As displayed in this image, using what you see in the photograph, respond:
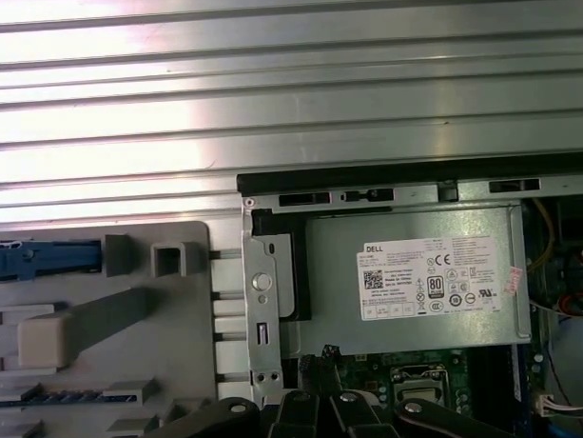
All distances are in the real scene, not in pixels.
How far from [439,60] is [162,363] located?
39.9 centimetres

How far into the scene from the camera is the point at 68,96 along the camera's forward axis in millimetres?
375

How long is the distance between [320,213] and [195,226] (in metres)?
0.195

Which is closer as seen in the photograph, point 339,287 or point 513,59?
point 339,287

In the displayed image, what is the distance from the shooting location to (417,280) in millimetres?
205

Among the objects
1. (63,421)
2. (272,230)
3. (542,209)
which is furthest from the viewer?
(63,421)

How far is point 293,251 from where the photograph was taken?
0.644 ft

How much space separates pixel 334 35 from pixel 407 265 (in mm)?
264

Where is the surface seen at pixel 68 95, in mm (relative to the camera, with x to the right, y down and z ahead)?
(-222, -122, 375)

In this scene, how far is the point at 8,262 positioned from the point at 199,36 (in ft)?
0.876

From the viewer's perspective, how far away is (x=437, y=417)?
0.332 ft

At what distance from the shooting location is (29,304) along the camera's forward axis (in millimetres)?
358

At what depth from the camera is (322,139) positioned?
1.206ft

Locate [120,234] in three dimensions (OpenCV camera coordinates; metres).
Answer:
(-0.166, 0.015, 0.366)

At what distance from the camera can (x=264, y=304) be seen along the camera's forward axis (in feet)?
0.635

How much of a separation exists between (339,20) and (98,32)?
9.43 inches

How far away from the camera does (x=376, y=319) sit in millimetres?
205

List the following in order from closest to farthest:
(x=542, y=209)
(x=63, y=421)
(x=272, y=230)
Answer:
(x=272, y=230) < (x=542, y=209) < (x=63, y=421)

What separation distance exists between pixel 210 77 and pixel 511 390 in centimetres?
40.3

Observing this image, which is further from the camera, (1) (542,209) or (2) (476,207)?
(1) (542,209)

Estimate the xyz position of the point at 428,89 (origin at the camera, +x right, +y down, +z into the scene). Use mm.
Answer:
(134, -126, 368)

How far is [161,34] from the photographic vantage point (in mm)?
374

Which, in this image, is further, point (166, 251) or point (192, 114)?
point (192, 114)
